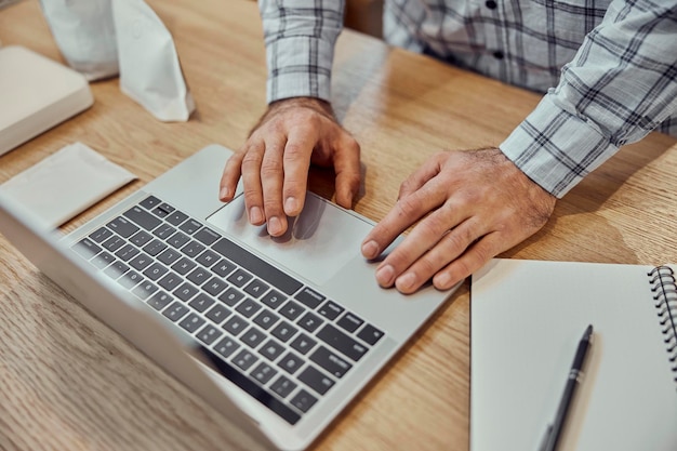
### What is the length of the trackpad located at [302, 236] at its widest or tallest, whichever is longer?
14.0 centimetres

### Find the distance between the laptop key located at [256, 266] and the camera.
83.2 centimetres

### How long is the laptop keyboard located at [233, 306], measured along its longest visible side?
23.5 centimetres

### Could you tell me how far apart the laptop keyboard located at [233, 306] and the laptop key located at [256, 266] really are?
5.1 centimetres

